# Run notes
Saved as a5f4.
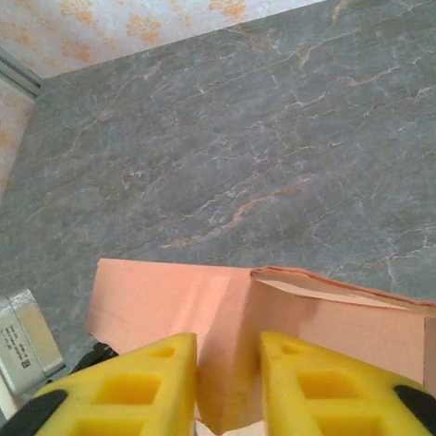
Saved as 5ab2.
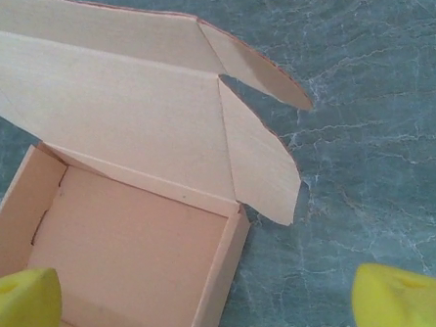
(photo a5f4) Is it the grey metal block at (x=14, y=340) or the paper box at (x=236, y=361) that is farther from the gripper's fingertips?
the grey metal block
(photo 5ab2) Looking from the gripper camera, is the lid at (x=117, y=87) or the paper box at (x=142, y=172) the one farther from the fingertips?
the paper box
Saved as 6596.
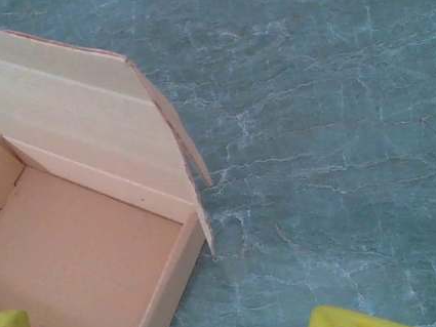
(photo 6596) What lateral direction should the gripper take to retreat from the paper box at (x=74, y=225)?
right
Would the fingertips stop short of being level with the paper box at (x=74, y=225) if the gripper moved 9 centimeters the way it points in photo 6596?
yes
